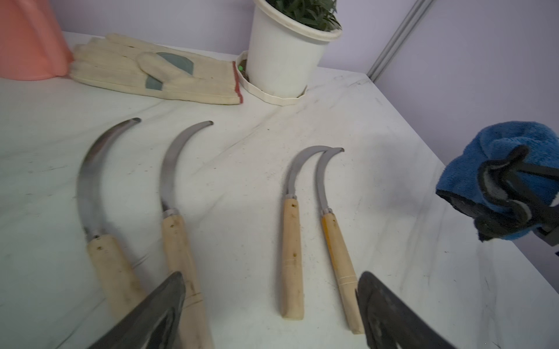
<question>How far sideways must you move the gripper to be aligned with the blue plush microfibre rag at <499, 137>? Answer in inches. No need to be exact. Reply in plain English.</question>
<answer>The side-to-side move that centers the gripper on the blue plush microfibre rag at <499, 137> is 11 in right.</answer>
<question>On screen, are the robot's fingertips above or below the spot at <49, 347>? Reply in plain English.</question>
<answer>In the picture, the robot's fingertips are above the spot at <49, 347>.</answer>
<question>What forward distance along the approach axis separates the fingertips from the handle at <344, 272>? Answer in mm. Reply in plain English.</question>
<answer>For the fingertips to be even with the handle at <344, 272>, the arm must advance 98 mm.</answer>
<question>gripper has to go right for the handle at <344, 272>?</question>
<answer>yep</answer>
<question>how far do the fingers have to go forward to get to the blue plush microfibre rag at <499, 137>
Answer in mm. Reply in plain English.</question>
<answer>To be level with the blue plush microfibre rag at <499, 137>, the gripper must still advance 178 mm.</answer>
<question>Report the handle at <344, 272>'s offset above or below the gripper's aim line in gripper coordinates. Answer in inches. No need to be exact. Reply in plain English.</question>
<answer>For the arm to point straight at the handle at <344, 272>, its up/down shift in the gripper frame is 5 in down.</answer>
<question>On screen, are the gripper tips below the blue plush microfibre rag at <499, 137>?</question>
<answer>Yep.</answer>
